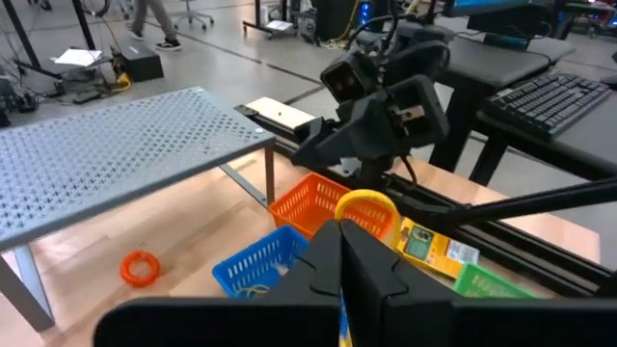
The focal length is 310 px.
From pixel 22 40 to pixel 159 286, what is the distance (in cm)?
334.8

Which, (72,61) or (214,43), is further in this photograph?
(214,43)

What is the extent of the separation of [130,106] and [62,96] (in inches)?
111.70

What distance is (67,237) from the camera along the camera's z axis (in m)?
0.434

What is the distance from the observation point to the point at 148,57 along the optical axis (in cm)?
291.2

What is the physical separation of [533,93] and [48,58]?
3.846m

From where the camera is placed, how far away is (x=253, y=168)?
599mm

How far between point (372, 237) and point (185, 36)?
4.839 m

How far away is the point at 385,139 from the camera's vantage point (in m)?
0.302

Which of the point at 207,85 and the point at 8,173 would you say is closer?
the point at 8,173

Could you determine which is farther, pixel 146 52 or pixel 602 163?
pixel 146 52

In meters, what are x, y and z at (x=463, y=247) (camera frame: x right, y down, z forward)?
(0.227, 0.106, 0.464)

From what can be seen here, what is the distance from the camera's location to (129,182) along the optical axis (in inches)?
13.13

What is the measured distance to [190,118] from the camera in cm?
45.6

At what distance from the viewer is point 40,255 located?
408 millimetres

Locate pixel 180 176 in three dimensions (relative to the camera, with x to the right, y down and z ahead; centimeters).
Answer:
(-14.9, 0.1, 35.6)

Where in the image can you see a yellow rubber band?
(367, 197)

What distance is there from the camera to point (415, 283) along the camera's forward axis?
63 millimetres
